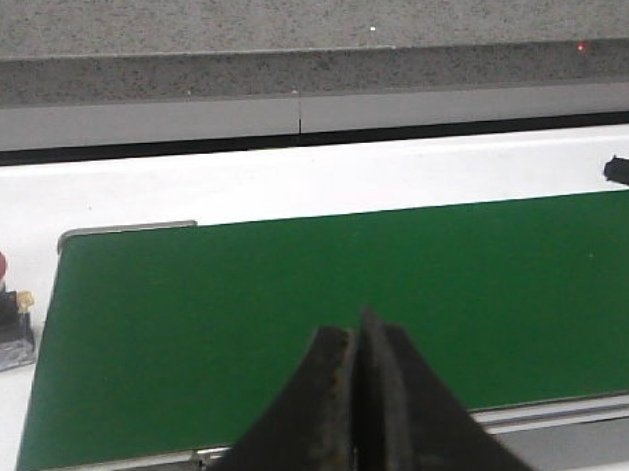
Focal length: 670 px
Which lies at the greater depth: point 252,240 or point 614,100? Point 614,100
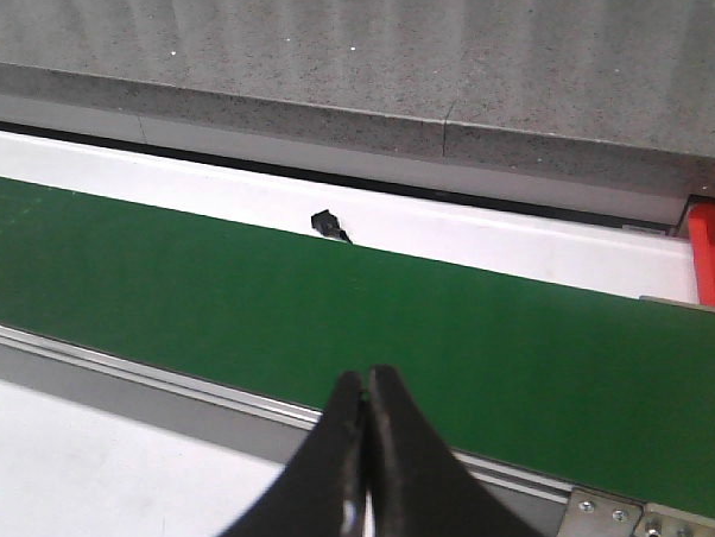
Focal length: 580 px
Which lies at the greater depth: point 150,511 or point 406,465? Point 150,511
